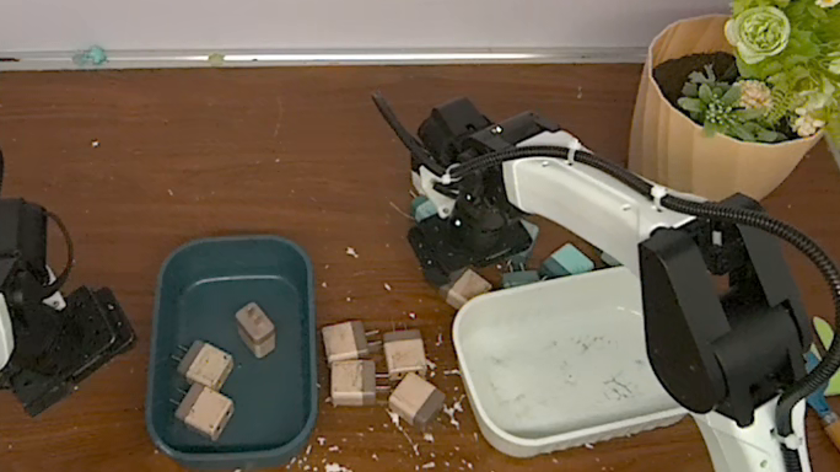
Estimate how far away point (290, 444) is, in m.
0.82
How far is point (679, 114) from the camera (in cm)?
92.9
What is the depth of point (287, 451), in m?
0.82
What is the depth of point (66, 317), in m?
0.78
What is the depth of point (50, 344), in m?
0.75
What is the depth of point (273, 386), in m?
0.95
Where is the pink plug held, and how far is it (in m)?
(205, 361), 0.916 m
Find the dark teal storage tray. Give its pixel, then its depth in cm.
(203, 284), 99.5 cm
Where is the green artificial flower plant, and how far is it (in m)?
(809, 33), 0.871 m
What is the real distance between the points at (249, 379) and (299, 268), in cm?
12.7
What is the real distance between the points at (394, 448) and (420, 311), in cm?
15.5
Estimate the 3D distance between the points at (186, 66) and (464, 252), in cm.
52.3
